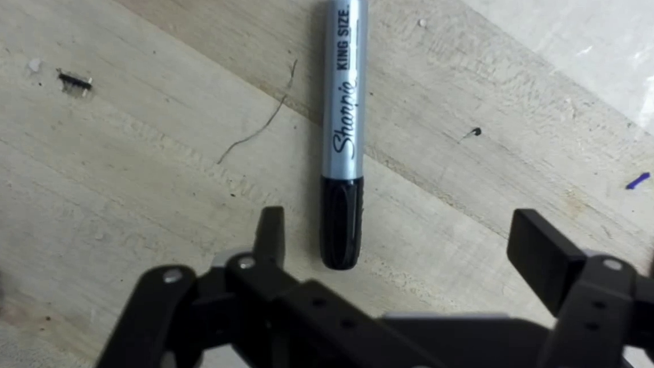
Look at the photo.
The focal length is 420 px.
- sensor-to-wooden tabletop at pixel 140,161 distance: 0.22 m
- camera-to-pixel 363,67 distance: 0.20 m
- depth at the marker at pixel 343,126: 0.20 m
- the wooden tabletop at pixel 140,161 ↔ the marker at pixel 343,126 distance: 0.11 m
